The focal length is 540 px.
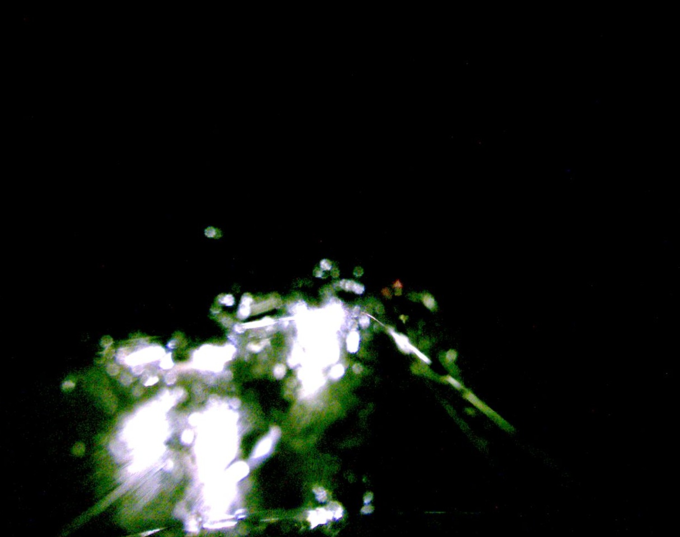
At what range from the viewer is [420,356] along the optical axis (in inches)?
600

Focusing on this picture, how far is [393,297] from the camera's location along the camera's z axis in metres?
44.6

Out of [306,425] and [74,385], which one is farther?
[74,385]

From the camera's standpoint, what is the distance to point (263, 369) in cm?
1245

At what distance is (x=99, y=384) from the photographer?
36.8 ft

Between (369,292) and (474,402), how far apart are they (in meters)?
36.8

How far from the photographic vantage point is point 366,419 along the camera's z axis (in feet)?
22.9

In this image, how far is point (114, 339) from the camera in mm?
13838

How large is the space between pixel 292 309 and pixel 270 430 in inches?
1782

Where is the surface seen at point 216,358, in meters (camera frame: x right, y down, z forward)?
(-2.48, 1.78, 10.87)

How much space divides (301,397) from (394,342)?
494 inches

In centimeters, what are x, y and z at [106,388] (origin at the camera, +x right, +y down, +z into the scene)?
(-459, 233, 1066)

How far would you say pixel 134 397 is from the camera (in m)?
9.30

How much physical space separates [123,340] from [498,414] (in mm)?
10641

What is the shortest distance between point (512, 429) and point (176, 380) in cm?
707

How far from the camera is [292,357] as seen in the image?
15.6m

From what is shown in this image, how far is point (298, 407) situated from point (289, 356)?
27.0 feet

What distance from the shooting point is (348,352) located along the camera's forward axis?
1713 cm

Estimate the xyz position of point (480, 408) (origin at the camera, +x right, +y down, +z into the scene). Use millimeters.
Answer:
(2007, 1974, 7613)
